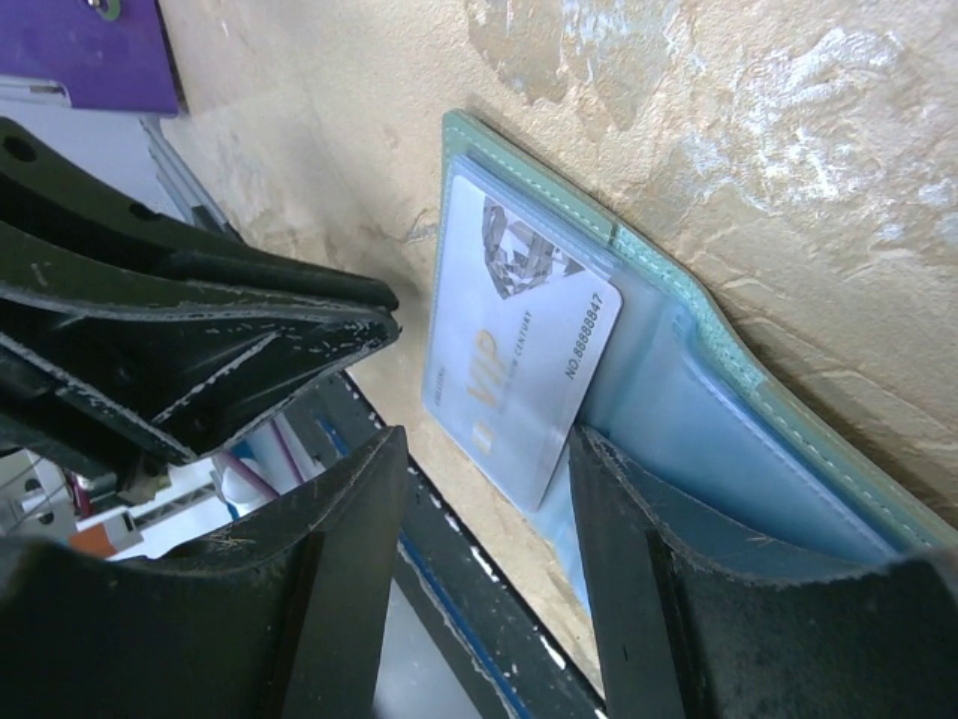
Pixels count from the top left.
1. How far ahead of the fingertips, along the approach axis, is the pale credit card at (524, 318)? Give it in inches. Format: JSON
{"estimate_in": 0.7}
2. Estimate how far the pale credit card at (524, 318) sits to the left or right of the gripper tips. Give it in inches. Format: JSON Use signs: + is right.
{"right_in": 0.4}
